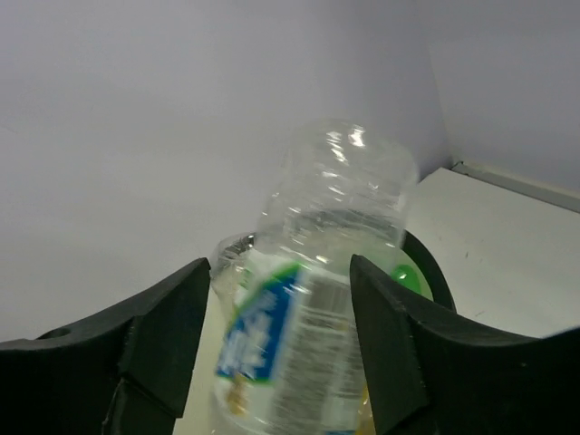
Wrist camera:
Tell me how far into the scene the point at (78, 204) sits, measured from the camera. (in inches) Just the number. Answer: 17.8
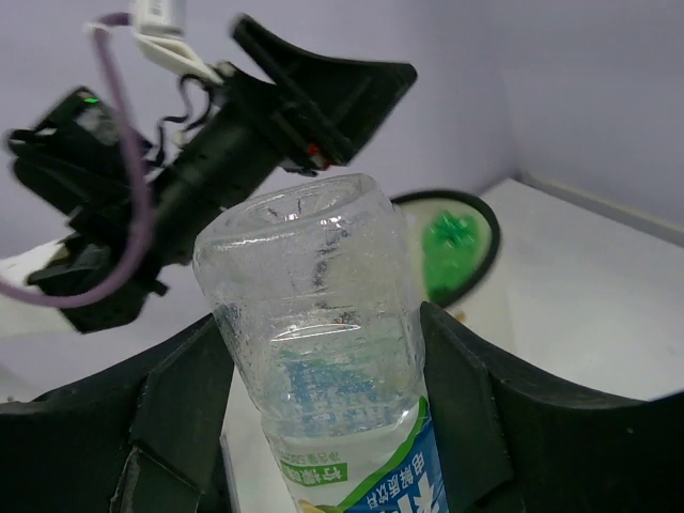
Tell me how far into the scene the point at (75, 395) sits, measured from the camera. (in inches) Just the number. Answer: 2.9
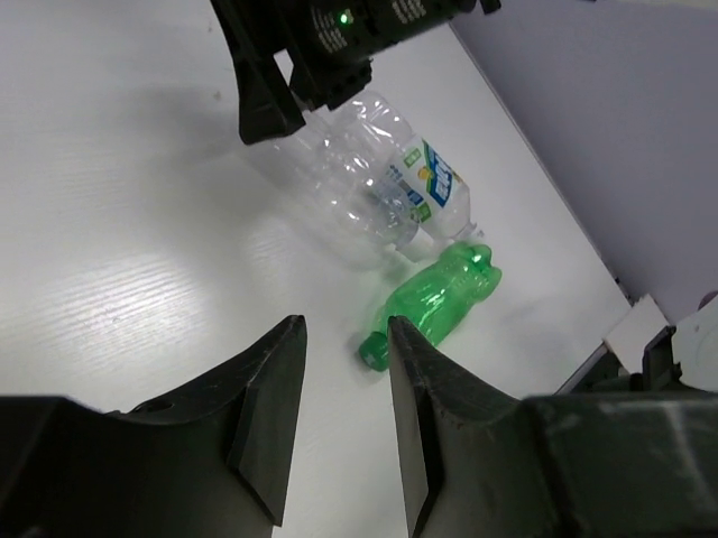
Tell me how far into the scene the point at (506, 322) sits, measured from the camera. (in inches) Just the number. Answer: 19.4
